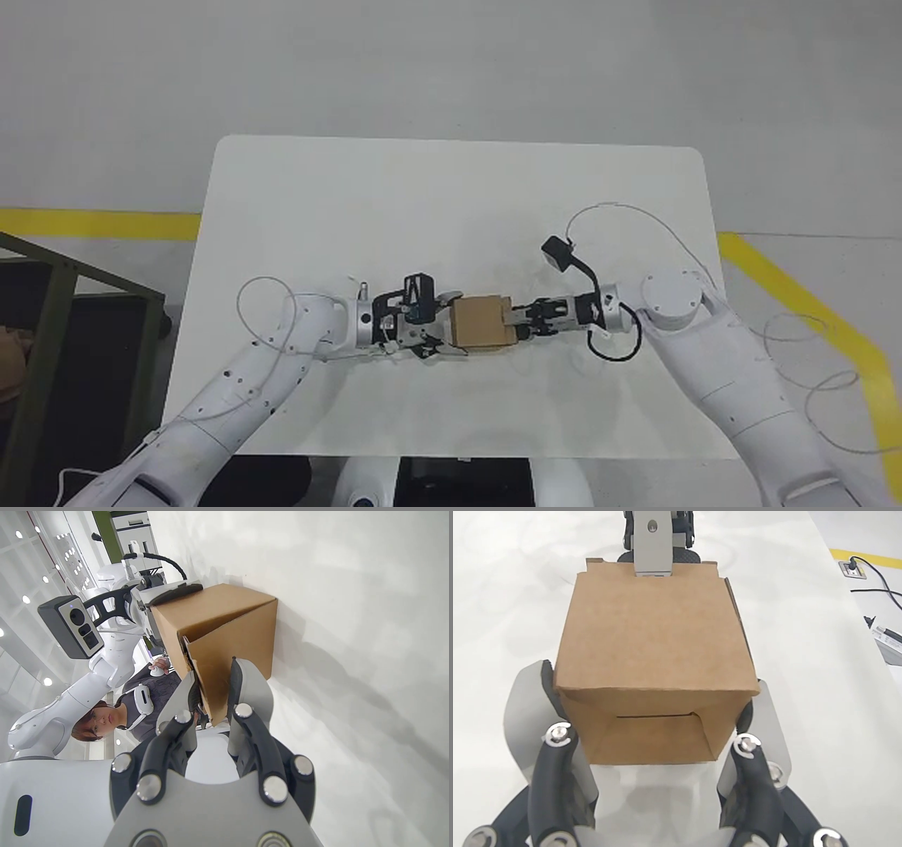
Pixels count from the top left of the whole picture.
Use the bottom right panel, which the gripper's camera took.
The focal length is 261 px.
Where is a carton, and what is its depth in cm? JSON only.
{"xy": [650, 645], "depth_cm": 11.5}
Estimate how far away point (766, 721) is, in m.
0.098
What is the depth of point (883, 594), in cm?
121.3
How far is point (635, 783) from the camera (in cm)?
16.0
